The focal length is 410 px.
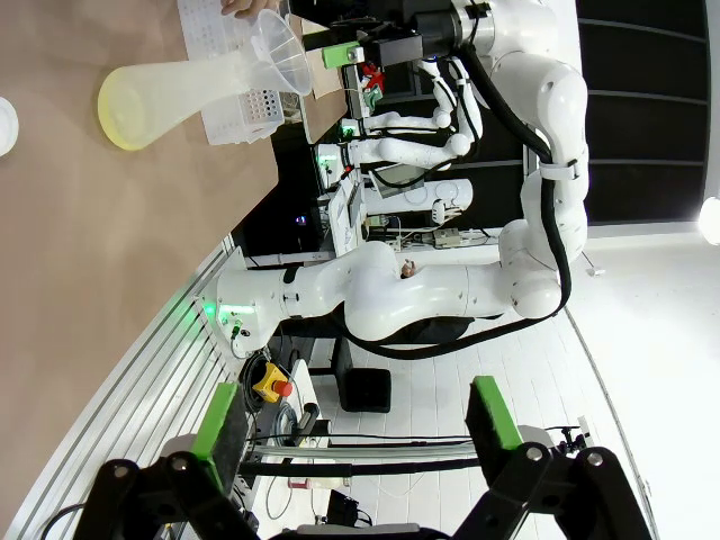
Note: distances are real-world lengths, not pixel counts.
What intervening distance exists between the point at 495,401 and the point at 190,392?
2.398 ft

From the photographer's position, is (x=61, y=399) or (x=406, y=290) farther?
(x=406, y=290)

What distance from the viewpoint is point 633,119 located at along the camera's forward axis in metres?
3.889

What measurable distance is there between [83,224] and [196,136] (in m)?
0.282

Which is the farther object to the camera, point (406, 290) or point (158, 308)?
point (406, 290)

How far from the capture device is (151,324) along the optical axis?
0.634m

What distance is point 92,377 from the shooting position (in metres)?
0.335

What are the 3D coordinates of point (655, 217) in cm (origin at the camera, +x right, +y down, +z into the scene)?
(402.3, -80.5, 444.3)

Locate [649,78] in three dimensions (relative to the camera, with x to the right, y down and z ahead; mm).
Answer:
(3549, -2423, 3611)

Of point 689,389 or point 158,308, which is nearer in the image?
point 158,308

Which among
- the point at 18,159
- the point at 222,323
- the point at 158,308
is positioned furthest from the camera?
the point at 222,323

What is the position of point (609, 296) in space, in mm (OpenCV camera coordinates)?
(2521, 195, 3556)

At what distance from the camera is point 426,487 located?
2.290 meters

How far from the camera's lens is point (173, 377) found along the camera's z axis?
0.677 meters

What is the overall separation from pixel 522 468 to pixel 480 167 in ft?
16.055

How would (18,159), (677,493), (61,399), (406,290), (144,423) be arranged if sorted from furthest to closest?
1. (677,493)
2. (406,290)
3. (144,423)
4. (61,399)
5. (18,159)

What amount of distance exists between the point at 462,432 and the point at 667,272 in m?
3.154

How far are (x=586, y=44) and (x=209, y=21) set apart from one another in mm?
4721

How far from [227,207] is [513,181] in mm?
4593

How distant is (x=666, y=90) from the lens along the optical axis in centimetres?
363.9

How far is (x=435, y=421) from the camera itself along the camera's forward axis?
9.056ft

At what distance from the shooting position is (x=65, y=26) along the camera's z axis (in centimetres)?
28.1

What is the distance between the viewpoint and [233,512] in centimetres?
8.1
